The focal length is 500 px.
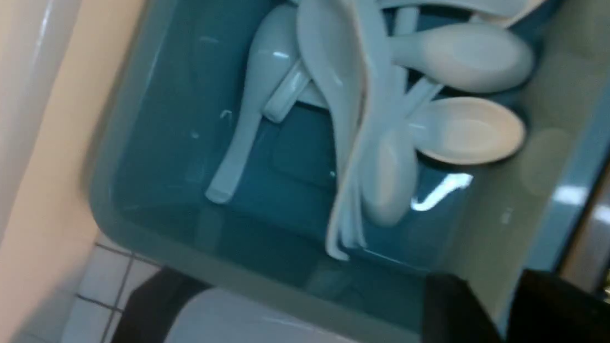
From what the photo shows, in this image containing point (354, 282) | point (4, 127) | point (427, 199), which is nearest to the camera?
point (4, 127)

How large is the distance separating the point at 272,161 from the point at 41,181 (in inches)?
5.31

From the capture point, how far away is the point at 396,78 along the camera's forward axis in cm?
29.1

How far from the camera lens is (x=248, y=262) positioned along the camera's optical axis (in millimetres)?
253

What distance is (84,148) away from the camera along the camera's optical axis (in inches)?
11.45

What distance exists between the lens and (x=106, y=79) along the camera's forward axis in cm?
28.3

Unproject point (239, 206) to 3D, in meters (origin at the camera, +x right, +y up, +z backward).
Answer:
(-0.043, -0.023, -0.331)

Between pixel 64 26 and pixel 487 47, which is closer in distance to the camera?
pixel 64 26

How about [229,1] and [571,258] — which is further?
[229,1]

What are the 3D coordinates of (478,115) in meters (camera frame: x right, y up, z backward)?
(0.097, 0.031, -0.282)

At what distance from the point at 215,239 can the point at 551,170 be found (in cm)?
17.2

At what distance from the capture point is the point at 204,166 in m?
0.318

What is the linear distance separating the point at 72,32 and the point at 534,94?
0.245 metres

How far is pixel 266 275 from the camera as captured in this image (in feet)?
0.801

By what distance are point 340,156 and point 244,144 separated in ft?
0.217

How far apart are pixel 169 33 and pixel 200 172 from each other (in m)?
0.094

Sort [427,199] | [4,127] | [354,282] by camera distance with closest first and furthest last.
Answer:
[4,127] < [354,282] < [427,199]

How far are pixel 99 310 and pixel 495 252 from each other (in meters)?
0.268

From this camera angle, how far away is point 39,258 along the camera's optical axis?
0.290 meters

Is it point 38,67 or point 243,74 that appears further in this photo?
point 243,74

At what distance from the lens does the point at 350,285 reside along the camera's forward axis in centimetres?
26.3

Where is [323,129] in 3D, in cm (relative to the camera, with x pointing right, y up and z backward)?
(1.2, 2.7, -32.3)

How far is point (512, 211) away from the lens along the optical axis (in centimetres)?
26.2
